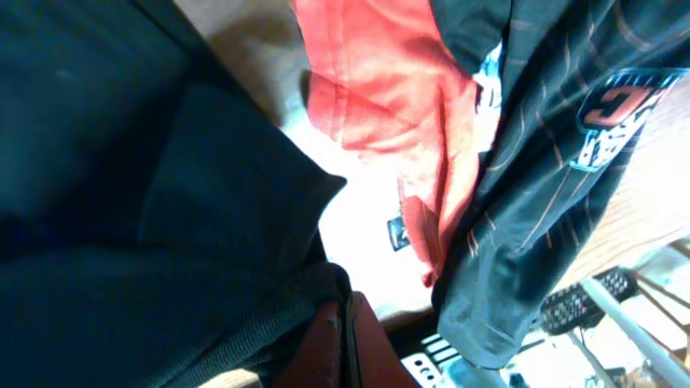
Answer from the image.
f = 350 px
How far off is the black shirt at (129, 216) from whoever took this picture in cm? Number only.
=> 16.4
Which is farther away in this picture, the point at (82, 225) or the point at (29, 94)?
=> point at (82, 225)
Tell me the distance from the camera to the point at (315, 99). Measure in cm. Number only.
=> 16.2
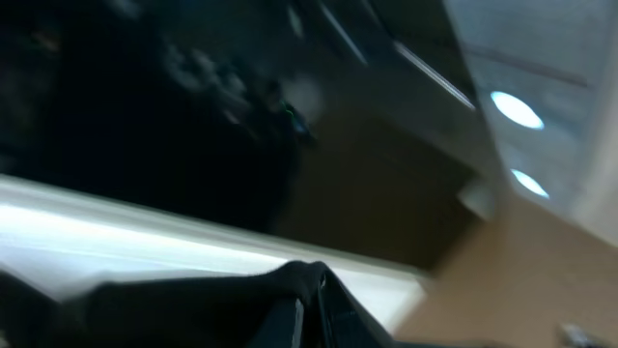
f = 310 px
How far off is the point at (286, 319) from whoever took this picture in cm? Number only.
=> 6.4
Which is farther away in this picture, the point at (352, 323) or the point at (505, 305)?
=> point at (505, 305)
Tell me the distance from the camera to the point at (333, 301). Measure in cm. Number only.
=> 7.1
